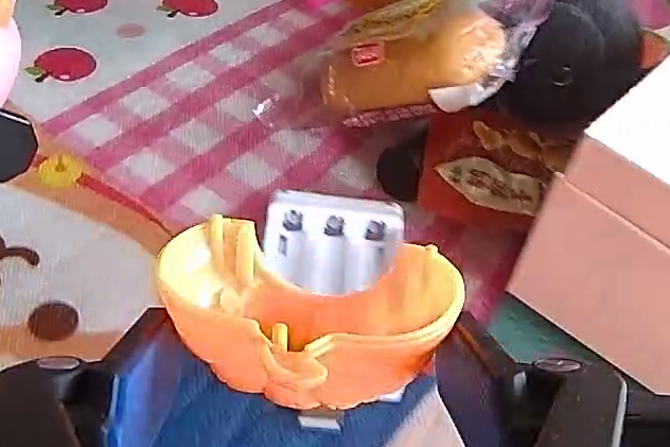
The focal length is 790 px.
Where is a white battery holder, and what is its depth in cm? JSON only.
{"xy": [337, 243], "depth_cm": 12.8}
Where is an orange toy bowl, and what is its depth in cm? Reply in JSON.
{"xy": [311, 312], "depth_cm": 12.4}
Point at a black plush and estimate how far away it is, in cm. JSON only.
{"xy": [586, 36], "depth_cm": 32.9}
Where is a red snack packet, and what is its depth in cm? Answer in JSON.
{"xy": [496, 174], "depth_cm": 30.3}
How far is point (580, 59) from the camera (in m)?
0.330
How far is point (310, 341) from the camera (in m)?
0.125
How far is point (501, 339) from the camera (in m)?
0.258
